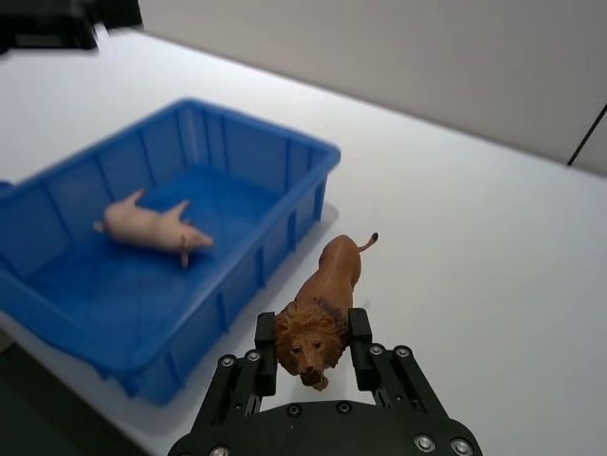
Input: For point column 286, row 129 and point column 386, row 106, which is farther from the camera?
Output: point column 386, row 106
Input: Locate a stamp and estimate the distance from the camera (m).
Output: No stamp visible
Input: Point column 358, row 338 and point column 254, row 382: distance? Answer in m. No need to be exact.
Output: 0.05
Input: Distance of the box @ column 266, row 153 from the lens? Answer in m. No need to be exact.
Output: 0.36
